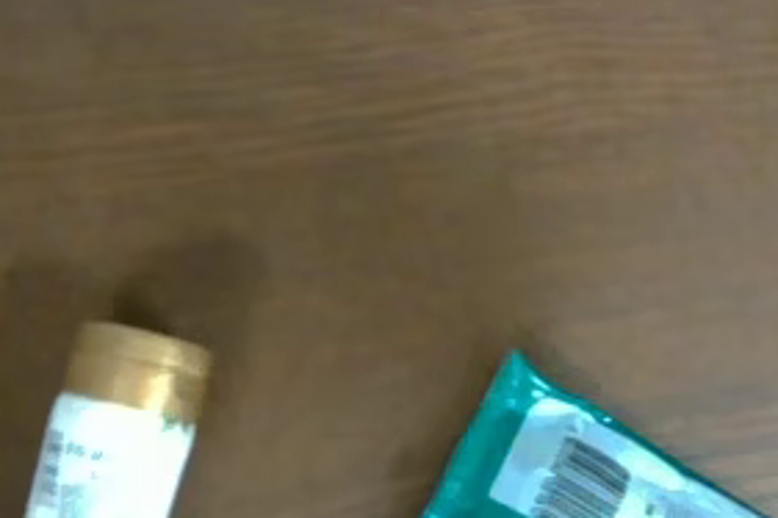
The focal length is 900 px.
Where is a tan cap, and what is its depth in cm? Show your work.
Location: (139, 369)
Opposite edges: (73, 352), (204, 386)
Size in the image = sqrt((204 - 73)**2 + (386 - 352)**2) = 135 px
Real size ~ 4.5 cm
Distance from the camera = focal length * real size / size in the image = 900 * 4.5 / 135 = 30.0 cm
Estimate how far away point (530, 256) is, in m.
0.366
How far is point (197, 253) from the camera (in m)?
0.347
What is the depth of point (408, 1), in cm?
36.9
